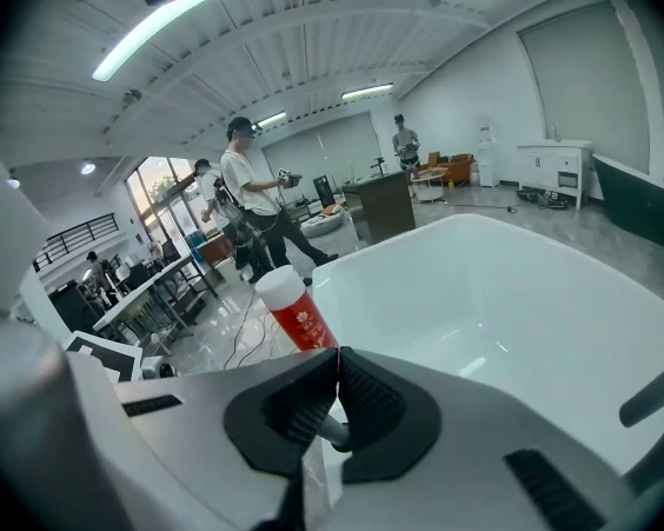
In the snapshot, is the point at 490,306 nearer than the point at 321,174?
Yes

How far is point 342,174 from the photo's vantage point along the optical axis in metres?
5.122

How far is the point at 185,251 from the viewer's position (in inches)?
215.05

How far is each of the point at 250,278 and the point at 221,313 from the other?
70.9cm

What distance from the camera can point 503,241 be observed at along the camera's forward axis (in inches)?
19.40

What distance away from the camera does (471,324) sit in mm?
647

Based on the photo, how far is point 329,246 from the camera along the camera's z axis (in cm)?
260.9

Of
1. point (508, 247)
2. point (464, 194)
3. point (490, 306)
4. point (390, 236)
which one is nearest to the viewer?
point (508, 247)

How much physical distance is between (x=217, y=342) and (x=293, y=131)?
5.398 m

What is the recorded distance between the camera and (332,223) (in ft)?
10.416

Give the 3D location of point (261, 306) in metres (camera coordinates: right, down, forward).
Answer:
(-0.732, 0.431, 1.778)

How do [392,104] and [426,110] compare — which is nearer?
[426,110]

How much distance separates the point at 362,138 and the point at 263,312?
5423mm

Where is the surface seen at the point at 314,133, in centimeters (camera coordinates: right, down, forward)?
(-55.2, -389.3, 449.7)

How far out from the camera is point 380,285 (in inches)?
26.91

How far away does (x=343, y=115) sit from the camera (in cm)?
421.1

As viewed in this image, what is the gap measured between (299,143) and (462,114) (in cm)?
428.9

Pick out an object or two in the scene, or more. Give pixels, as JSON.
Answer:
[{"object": "thin grey rod", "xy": [326, 429]}]
